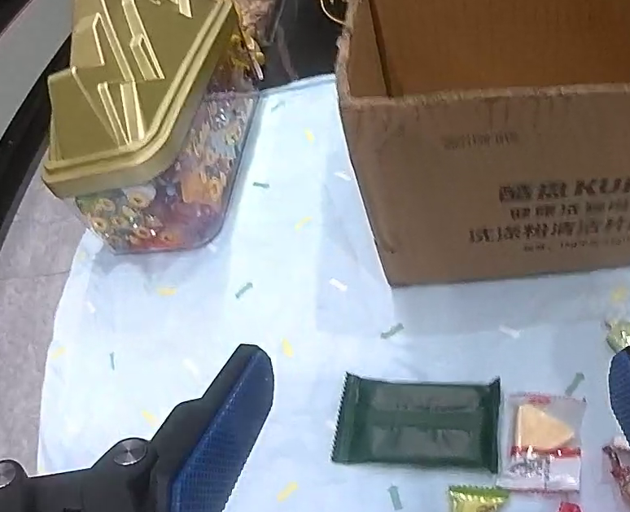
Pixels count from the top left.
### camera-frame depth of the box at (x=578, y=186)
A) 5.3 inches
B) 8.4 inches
B

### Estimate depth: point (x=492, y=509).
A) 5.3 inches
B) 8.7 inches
B

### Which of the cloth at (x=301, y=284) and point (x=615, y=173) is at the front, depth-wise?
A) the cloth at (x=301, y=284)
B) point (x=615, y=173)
B

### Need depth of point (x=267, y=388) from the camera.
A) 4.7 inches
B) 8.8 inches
A

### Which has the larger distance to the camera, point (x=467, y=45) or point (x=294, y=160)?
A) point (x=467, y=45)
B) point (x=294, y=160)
B

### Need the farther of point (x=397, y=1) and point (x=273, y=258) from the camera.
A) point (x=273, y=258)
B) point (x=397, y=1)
A

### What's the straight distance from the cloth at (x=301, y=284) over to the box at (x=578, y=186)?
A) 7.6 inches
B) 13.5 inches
A

